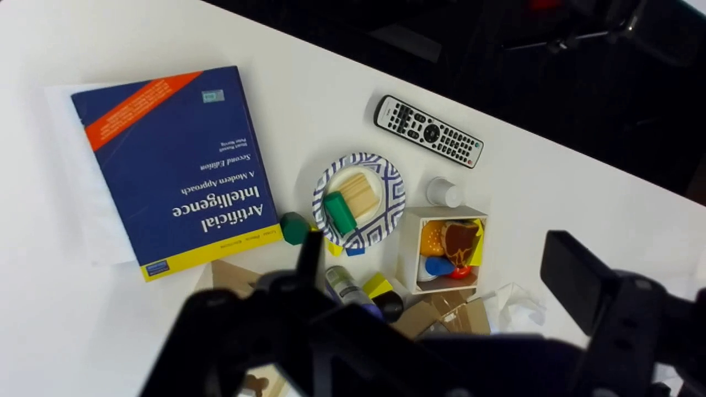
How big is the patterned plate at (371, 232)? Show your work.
Actual size ≈ 15.2 cm
Edges: (358, 153), (358, 247)
Apparent size = 247 - 153 = 94 px
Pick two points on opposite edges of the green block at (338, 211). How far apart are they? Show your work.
Actual size ≈ 6.6 cm
Edges: (329, 194), (349, 231)
Apparent size = sqrt((349 - 329)^2 + (231 - 194)^2) = 42 px
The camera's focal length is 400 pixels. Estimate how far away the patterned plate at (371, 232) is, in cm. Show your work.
Depth = focal length * actual size / apparent size = 400 * 15.2 / 94 = 64.7 cm
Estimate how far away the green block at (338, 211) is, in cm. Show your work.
Depth = focal length * actual size / apparent size = 400 * 6.6 / 42 = 62.9 cm
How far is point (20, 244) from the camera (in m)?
0.508
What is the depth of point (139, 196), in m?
0.498
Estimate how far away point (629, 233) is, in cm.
91.8
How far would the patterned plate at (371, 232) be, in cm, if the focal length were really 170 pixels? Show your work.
Depth = focal length * actual size / apparent size = 170 * 15.2 / 94 = 27.5 cm
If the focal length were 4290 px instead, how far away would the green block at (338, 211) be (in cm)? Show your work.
Depth = focal length * actual size / apparent size = 4290 * 6.6 / 42 = 674.1 cm
